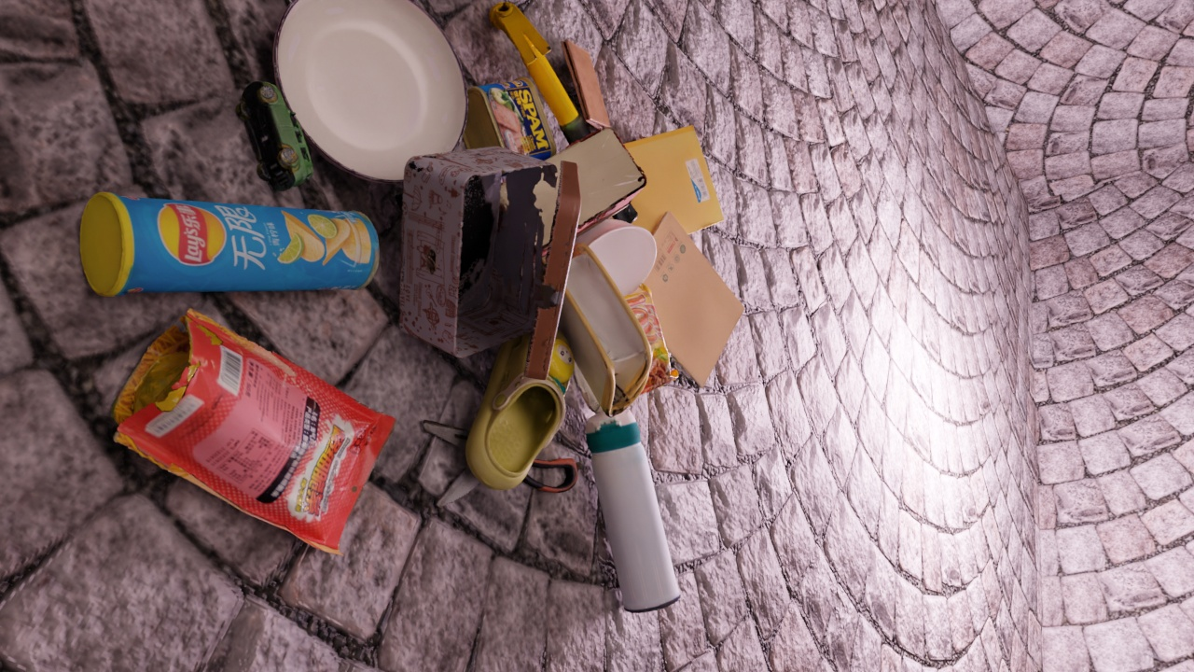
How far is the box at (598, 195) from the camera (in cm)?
92.7
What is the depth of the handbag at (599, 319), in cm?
93.4
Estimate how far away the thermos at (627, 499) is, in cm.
98.1
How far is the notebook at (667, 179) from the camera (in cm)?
116.4
